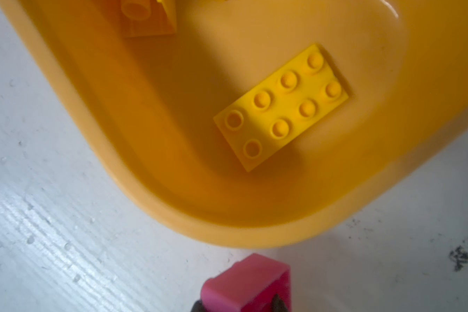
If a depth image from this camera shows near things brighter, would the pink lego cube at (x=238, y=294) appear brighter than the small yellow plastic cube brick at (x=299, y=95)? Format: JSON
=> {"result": "yes"}
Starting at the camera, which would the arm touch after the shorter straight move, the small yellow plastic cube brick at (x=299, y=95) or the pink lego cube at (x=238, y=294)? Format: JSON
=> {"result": "the pink lego cube"}
